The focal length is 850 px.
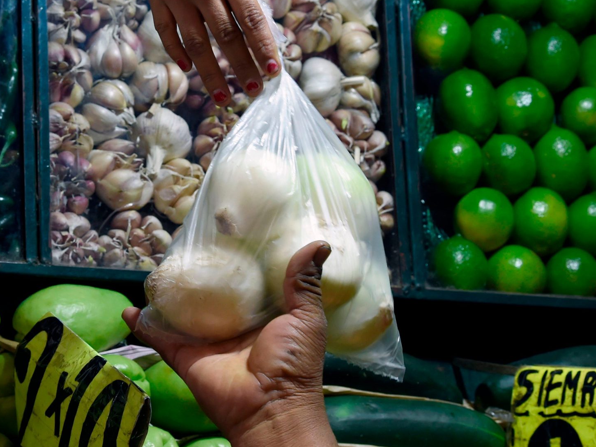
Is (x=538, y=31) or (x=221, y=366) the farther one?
(x=538, y=31)

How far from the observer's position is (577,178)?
2.60 m

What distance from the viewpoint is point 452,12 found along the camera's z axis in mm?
2576

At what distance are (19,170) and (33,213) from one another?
114 millimetres

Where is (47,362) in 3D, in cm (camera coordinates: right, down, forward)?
(-40, 22, 136)

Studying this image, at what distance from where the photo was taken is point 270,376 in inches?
42.8

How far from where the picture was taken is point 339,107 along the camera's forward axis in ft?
7.81

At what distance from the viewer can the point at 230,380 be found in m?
1.14

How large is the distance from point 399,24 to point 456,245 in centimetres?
66

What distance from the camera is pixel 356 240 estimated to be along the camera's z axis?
127cm

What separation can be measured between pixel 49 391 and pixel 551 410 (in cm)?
123

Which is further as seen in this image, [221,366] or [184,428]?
[184,428]

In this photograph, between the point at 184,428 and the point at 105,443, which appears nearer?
the point at 105,443

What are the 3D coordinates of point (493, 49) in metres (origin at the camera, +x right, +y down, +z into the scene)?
(0.59, -0.52, 2.60)

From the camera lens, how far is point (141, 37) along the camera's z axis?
7.26ft

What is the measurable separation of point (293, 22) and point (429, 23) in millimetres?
445

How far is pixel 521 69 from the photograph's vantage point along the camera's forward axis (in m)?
2.72

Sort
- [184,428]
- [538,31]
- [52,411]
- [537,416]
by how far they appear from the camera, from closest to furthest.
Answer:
1. [52,411]
2. [184,428]
3. [537,416]
4. [538,31]

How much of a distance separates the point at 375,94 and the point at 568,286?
2.59 ft

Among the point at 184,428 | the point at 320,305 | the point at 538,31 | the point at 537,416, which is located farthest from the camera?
the point at 538,31

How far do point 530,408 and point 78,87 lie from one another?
1.37m

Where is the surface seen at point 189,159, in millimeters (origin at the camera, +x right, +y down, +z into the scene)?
(-281, -166, 2203)

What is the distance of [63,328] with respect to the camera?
1.36 metres
